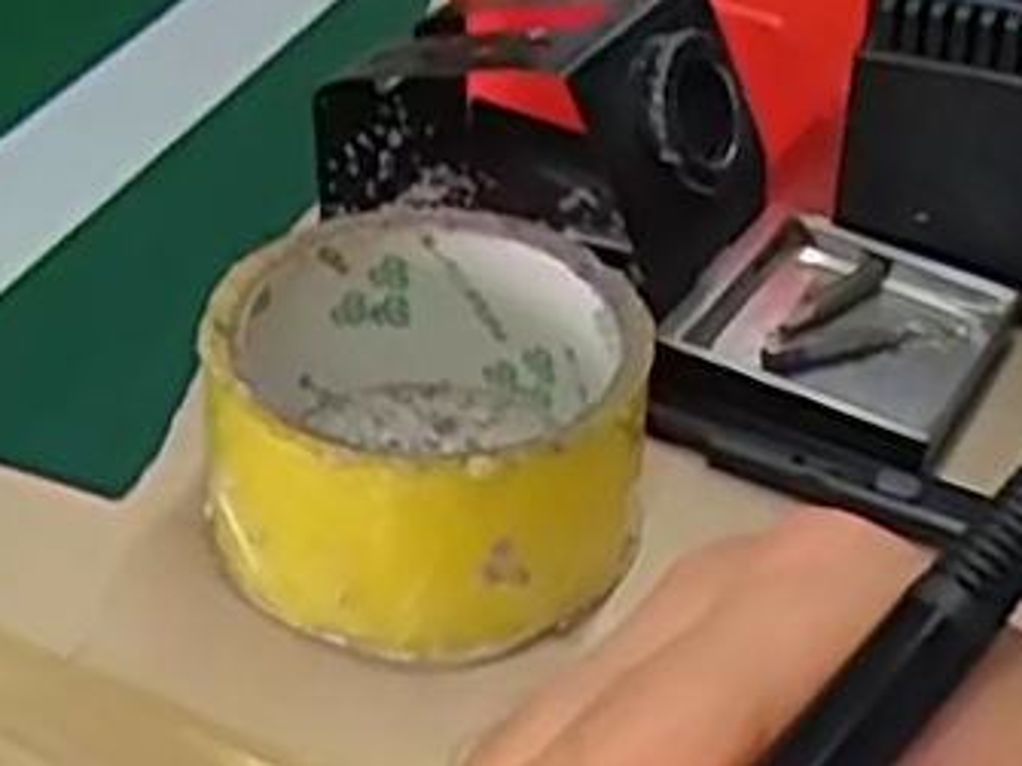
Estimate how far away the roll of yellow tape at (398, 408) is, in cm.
36.3
